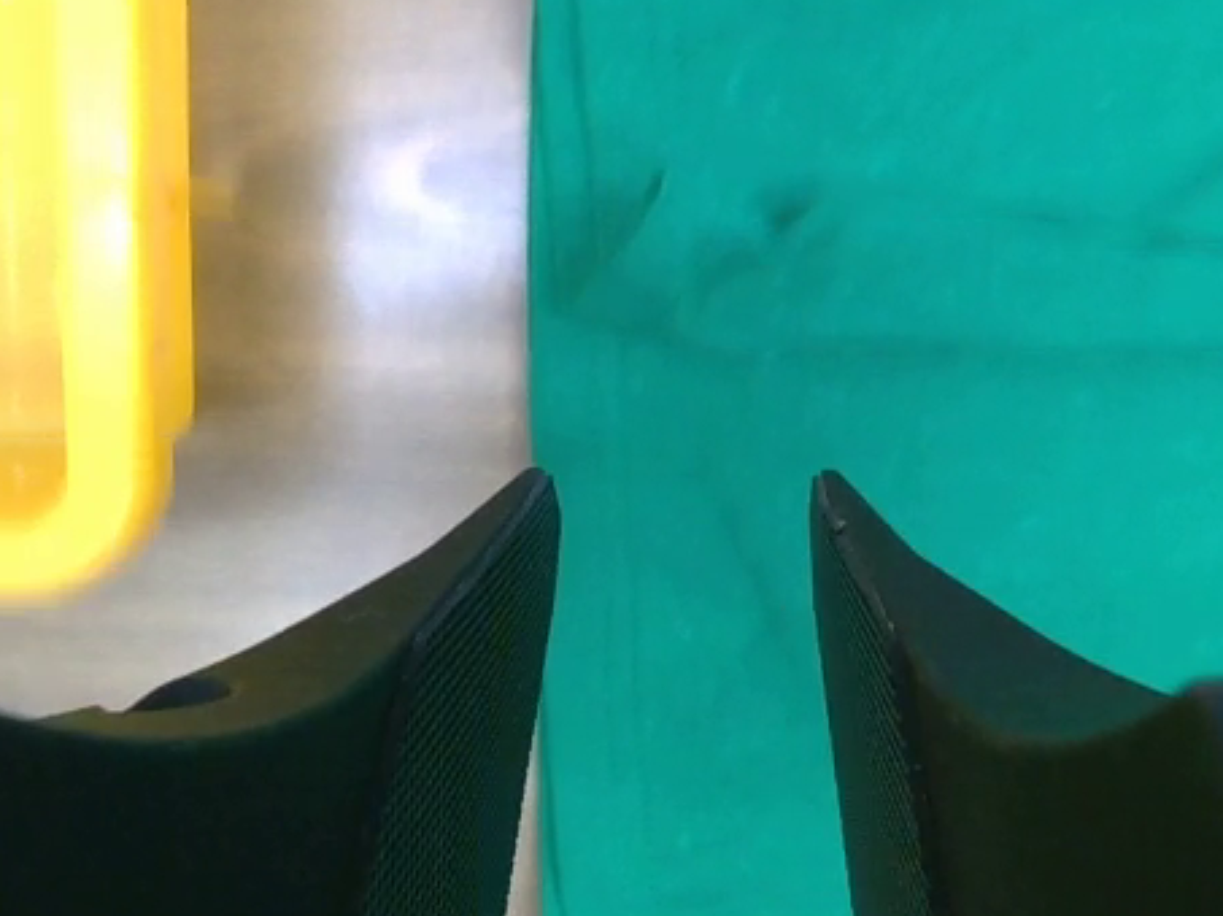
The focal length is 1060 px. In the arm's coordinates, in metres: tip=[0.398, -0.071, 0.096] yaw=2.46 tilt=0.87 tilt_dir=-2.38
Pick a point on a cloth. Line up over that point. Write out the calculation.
Cloth: pixel (1151, 268)
Going straight down, the gripper lands at: (645, 429)
Gap right in the image ≈ 0.115 m
Gap up in the image ≈ 0.035 m
Image right, in the arm's axes = (cos(yaw), sin(yaw)) = (cos(2.46), sin(2.46)) = (-0.777, 0.630)
Image up, in the arm's axes = (-sin(yaw), cos(yaw)) = (-0.630, -0.777)
Move = gap right · image right + gap up · image up = 0.115 · (-0.777, 0.630) + 0.035 · (-0.630, -0.777) = (-0.111, 0.045) m
New position = tip + move = (0.398, -0.071) + (-0.111, 0.045) = (0.287, -0.026) m
Length of the move = √((-0.111)² + 0.045²) = 0.120 m
Already lined up (within 0.02 m)? 0.120 ≥ 0.02, so no
